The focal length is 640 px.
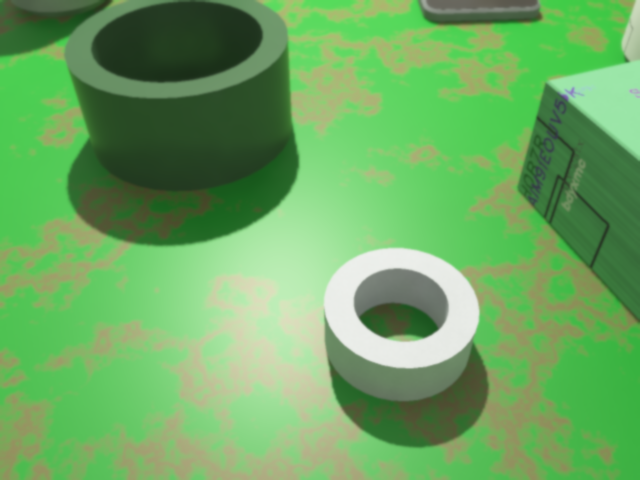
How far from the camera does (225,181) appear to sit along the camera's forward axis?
28.9cm

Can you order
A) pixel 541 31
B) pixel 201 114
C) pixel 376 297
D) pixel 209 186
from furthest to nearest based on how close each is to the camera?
pixel 541 31 > pixel 209 186 > pixel 201 114 > pixel 376 297

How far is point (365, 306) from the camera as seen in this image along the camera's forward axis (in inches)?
9.27

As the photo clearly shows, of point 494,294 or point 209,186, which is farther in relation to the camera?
point 209,186

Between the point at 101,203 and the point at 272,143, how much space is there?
0.264ft

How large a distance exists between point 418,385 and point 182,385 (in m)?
0.08

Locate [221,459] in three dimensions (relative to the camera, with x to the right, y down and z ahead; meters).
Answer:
(-0.030, 0.067, 0.197)

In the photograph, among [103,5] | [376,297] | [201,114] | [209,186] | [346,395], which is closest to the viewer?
[346,395]

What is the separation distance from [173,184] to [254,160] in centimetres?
3.8

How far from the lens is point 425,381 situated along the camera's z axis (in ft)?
0.67

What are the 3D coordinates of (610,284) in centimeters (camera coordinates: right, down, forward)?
(11.0, 1.7, 24.3)

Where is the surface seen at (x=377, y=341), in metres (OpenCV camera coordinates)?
(0.018, 0.032, 0.204)

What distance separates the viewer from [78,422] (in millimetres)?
206

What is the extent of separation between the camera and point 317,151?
0.31 meters

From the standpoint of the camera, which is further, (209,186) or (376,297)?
(209,186)

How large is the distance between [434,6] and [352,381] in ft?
0.89

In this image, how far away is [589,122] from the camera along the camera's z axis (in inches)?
9.09

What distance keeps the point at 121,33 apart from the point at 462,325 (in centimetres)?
21.5

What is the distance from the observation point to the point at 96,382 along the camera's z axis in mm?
217

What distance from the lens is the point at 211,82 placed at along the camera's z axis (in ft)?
0.86

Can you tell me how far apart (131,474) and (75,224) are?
11.9 centimetres

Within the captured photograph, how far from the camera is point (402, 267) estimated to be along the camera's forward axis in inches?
8.94

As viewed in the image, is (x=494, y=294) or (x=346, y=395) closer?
(x=346, y=395)
